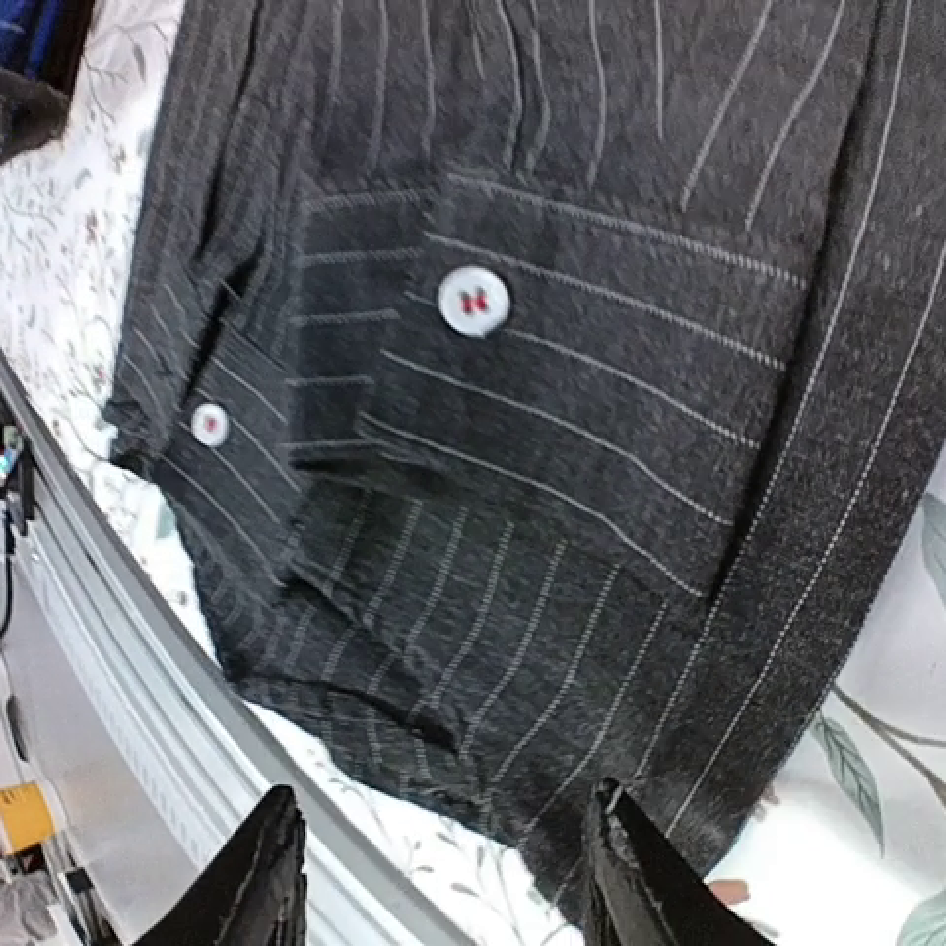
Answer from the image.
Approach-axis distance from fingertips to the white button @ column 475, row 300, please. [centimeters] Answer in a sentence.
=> The remaining forward travel before the fingers are even with the white button @ column 475, row 300 is 5.0 centimeters.
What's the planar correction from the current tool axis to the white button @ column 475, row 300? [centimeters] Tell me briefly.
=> Move the gripper 0.6 centimeters right and 6.6 centimeters up.
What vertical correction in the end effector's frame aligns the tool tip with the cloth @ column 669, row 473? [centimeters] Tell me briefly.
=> Shift 4.7 centimeters up.
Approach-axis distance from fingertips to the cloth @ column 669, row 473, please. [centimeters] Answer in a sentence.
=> The remaining forward travel before the fingers are even with the cloth @ column 669, row 473 is 2.2 centimeters.
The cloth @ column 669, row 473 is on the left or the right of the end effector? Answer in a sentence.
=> To line up with the cloth @ column 669, row 473, the gripper must shift right.
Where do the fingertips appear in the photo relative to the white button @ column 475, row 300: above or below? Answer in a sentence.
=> In the photo, the fingertips are below the white button @ column 475, row 300.
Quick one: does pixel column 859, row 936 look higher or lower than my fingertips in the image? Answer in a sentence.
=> Pixel column 859, row 936 is lower in the image.
